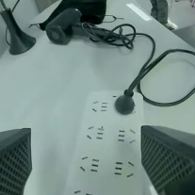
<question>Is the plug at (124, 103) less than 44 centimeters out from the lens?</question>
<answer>Yes</answer>
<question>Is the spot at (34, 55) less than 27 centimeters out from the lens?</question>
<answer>No</answer>
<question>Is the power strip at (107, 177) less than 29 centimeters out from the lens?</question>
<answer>Yes</answer>
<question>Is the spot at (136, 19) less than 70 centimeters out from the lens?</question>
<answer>Yes</answer>
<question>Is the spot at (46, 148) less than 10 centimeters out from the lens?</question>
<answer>No</answer>
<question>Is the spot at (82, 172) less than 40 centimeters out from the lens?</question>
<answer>Yes</answer>
